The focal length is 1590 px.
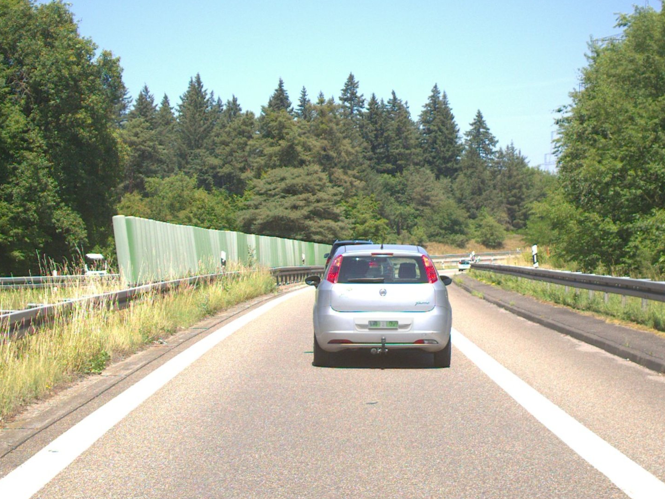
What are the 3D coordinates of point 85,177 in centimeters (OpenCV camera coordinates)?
(-1157, -334, 7424)

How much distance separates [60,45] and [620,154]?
30.7m

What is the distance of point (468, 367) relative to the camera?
18.8m

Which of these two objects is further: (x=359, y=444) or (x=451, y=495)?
(x=359, y=444)

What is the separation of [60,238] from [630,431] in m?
61.6

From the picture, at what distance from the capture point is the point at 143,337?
21.5 meters

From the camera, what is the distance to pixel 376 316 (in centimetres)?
1772

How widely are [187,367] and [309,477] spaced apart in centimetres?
899

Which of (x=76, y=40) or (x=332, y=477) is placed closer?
(x=332, y=477)

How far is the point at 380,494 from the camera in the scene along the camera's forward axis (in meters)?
9.67

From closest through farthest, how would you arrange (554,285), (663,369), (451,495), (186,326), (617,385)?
(451,495)
(617,385)
(663,369)
(186,326)
(554,285)

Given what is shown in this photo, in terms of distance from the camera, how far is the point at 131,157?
76.1m

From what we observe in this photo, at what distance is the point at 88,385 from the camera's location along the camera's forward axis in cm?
1625

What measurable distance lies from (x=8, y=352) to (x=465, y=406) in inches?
167

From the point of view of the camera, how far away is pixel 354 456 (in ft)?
37.4

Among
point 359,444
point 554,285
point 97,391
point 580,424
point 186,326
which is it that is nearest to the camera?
point 359,444

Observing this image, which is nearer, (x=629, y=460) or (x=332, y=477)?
(x=332, y=477)

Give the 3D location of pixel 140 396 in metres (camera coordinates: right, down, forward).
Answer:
(-1.86, 1.42, 15.43)

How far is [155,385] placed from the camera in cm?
1666

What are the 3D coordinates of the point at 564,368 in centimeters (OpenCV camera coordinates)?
(286, 146, 1957)

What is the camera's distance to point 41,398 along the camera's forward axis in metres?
14.4

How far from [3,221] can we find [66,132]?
568 centimetres

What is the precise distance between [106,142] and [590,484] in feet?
214
